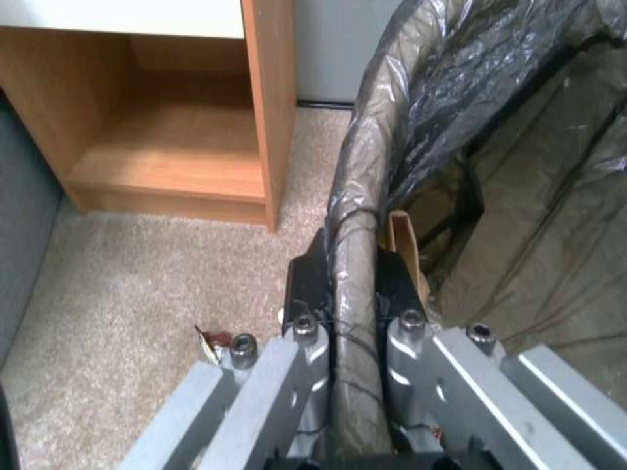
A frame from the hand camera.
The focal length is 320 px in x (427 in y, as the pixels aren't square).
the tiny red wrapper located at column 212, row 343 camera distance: 52.0 centimetres
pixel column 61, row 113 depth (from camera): 58.7 centimetres
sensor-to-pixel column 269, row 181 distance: 56.3 centimetres
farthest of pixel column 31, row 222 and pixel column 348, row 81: Pixel column 348, row 81
